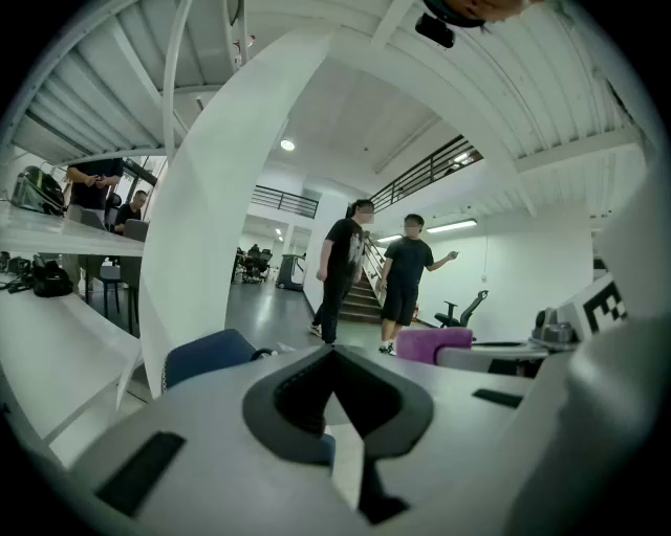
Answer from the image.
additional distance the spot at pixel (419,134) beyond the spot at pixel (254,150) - 3.1 m
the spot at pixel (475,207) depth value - 2.1 m
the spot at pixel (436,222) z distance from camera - 3.1 m
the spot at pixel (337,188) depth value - 6.2 m
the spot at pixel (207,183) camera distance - 0.3 m
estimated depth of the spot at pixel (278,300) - 2.9 m
